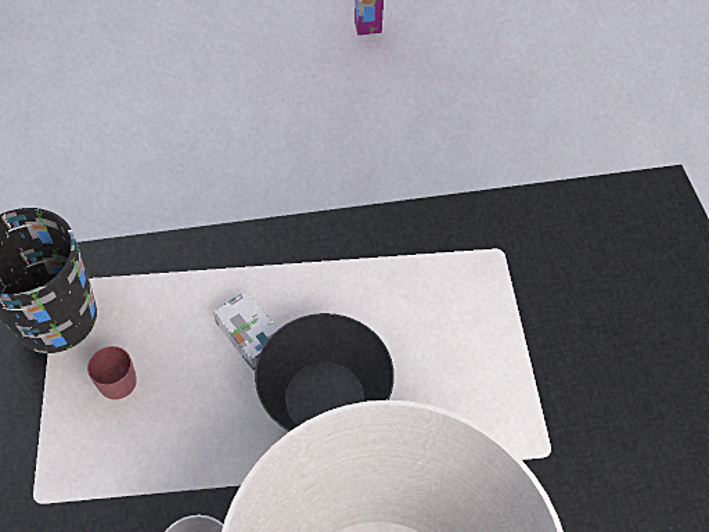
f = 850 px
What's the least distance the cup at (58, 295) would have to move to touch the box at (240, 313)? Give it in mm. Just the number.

115

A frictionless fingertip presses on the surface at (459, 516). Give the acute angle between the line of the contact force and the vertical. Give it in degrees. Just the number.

80

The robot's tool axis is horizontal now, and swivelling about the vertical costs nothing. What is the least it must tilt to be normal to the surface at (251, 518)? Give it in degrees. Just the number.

6

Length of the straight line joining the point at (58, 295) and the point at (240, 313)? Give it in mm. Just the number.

167

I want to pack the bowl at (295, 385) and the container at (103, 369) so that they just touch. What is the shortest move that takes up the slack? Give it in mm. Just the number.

117

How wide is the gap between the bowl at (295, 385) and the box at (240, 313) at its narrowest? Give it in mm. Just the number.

15

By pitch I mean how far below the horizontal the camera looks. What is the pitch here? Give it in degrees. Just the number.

57

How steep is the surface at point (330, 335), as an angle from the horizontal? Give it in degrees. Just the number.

65

